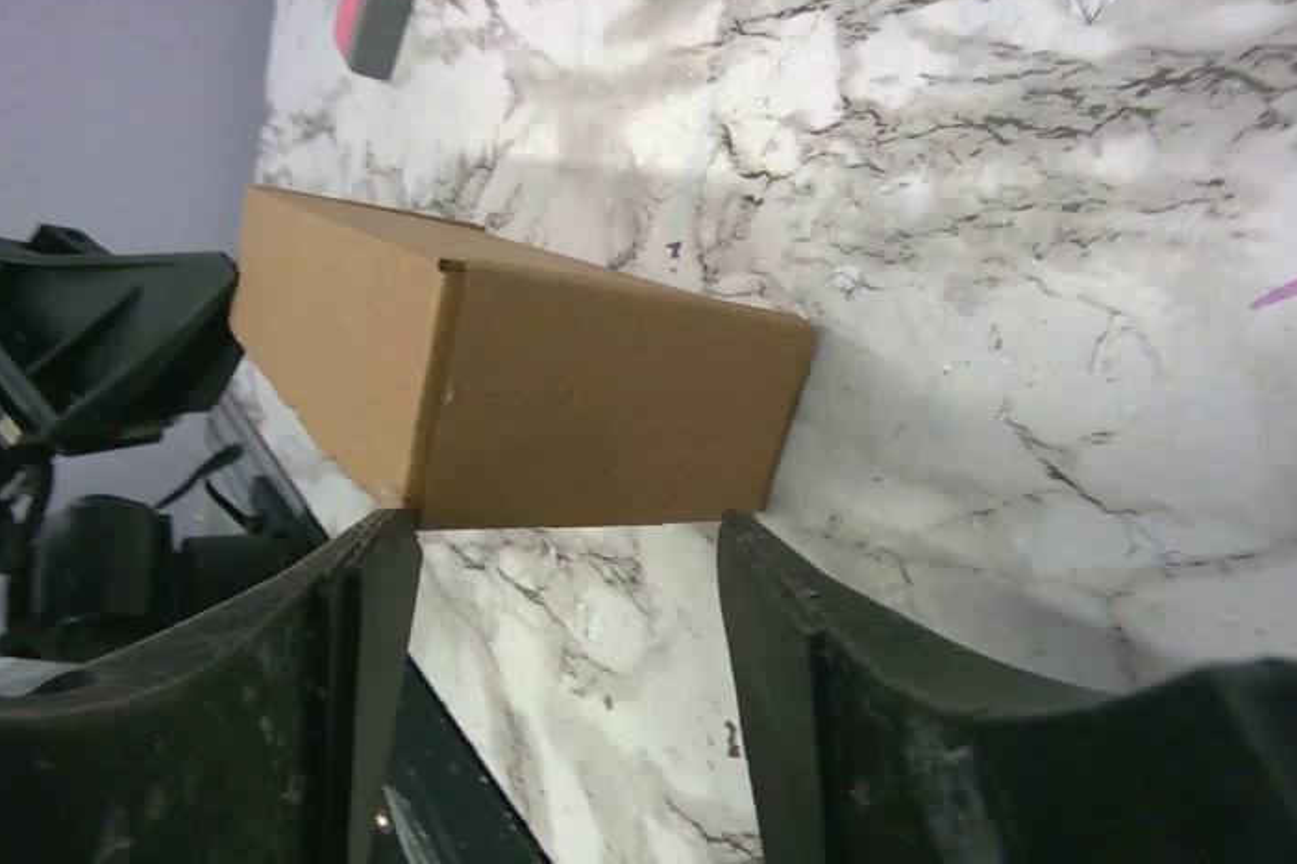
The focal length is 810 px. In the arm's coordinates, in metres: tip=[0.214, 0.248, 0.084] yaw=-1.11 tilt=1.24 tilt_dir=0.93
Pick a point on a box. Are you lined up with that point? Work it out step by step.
Box: at (531, 391)
Spot straight below the gripper: (817, 524)
Gap right in the picture ~ -0.004 m
Gap up in the picture ~ 0.025 m
Picture right, in the arm's axes = (cos(yaw), sin(yaw)) = (cos(-1.11), sin(-1.11)) = (0.445, -0.896)
Picture up, in the arm's axes = (-sin(yaw), cos(yaw)) = (0.896, 0.445)
Move = gap right * picture right + gap up * picture up = -0.004 * (0.445, -0.896) + 0.025 * (0.896, 0.445) = (0.021, 0.015) m
New position = tip + move = (0.214, 0.248) + (0.021, 0.015) = (0.235, 0.263) m
Distance to move = sqrt(0.021**2 + 0.015**2) = 0.026 m
Lined up (within 0.02 m)? 0.026 >= 0.02, so no
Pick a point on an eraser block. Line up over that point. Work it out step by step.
Eraser block: at (372, 45)
Spot straight below the gripper: (817, 524)
Gap right in the picture ~ -0.239 m
Gap up in the picture ~ 0.240 m
Picture right, in the arm's axes = (cos(yaw), sin(yaw)) = (cos(-1.11), sin(-1.11)) = (0.445, -0.896)
Picture up, in the arm's axes = (-sin(yaw), cos(yaw)) = (0.896, 0.445)
Move = gap right * picture right + gap up * picture up = -0.239 * (0.445, -0.896) + 0.240 * (0.896, 0.445) = (0.109, 0.321) m
New position = tip + move = (0.214, 0.248) + (0.109, 0.321) = (0.323, 0.569) m
Distance to move = sqrt(0.109**2 + 0.321**2) = 0.339 m
Already lined up (within 0.02 m)? 0.339 >= 0.02, so no
